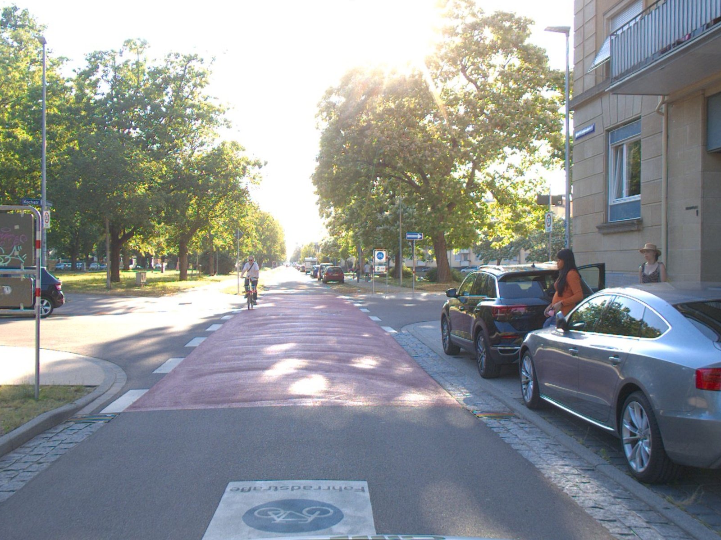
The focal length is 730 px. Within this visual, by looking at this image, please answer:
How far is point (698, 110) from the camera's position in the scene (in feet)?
44.7

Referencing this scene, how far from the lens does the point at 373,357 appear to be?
1258cm

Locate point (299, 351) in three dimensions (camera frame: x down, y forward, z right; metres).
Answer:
(1.39, 12.99, -1.09)

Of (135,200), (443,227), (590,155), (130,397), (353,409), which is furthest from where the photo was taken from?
(443,227)

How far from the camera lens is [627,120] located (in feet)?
54.3

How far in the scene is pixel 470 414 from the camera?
7.89 metres

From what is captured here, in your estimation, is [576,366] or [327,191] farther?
[327,191]

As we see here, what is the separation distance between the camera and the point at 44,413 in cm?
776

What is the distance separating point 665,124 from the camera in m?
14.7

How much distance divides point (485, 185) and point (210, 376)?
3460 cm

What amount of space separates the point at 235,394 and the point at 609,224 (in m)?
11.2

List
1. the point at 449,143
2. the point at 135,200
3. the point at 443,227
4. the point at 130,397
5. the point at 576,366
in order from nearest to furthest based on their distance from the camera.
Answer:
the point at 576,366
the point at 130,397
the point at 135,200
the point at 443,227
the point at 449,143

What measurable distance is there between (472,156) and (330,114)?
9369 mm

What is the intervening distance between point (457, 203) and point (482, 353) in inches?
1253

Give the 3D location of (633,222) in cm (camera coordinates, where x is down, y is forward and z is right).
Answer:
(-97, 1588, 593)

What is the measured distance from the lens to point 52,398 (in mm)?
8797

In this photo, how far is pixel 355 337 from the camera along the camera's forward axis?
15.6 m

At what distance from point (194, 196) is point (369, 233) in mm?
24048

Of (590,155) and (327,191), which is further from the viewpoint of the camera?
(327,191)

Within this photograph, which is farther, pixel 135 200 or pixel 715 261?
pixel 135 200

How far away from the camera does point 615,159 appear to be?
675 inches

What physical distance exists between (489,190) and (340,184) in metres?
8.96

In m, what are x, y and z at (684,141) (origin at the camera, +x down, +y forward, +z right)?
(-2.36, 14.11, 6.24)
